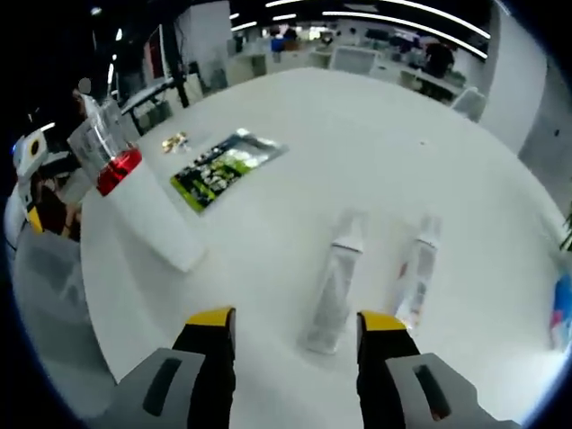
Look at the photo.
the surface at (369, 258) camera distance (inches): 6.5
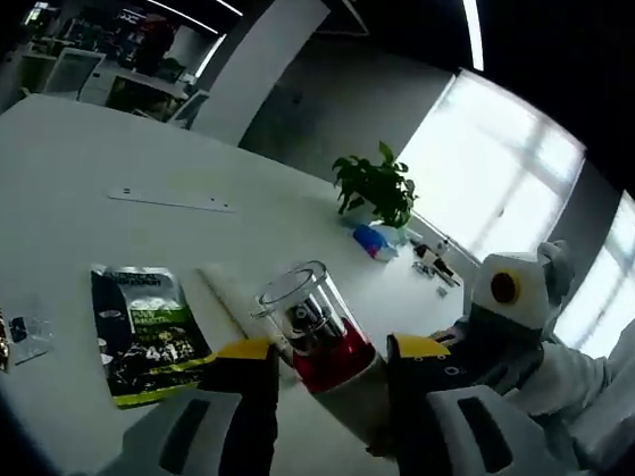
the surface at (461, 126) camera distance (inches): 80.2
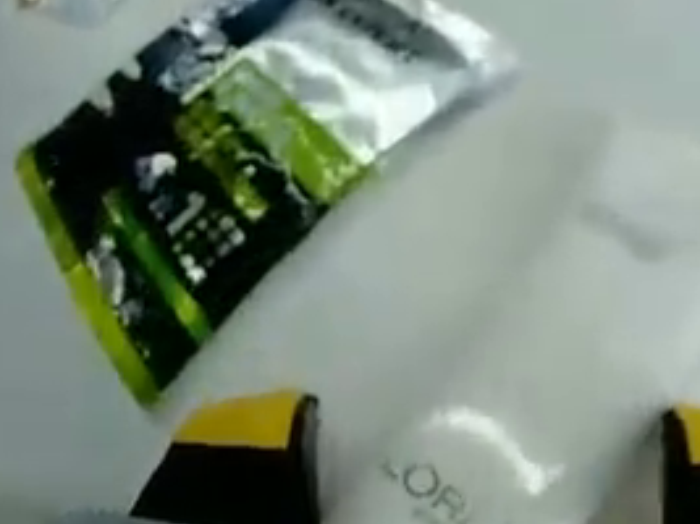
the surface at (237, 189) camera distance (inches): 6.6
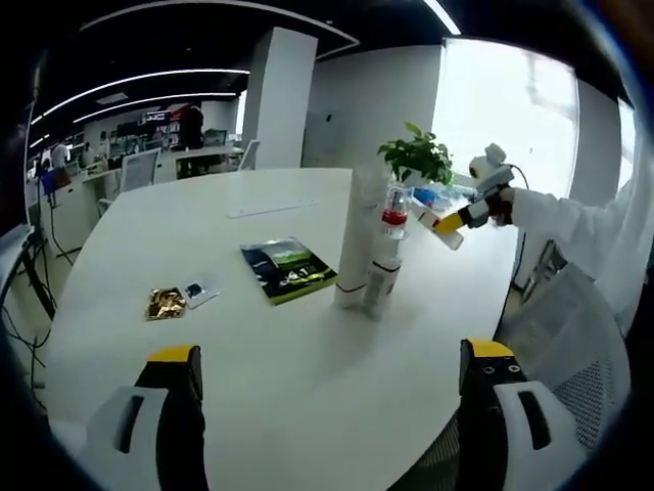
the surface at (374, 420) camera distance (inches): 6.0
